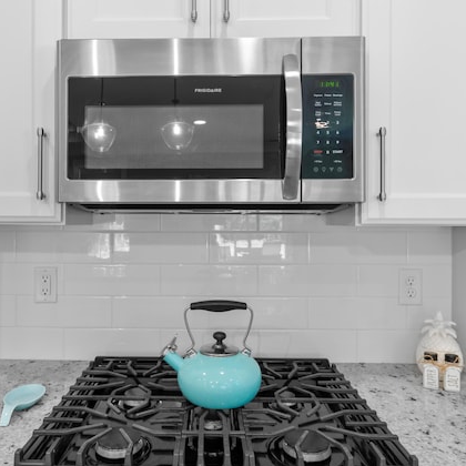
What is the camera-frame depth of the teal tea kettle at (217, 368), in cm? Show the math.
Opposite edges: (213, 300), (213, 409)
Actual span parallel to the image plane ≈ 25.9 cm
Span in the image = 409 - 300 = 109 px
Focal length ≈ 420 px
Distance from the camera = focal length * actual span / span in the image = 420 * 25.9 / 109 = 99.8 cm
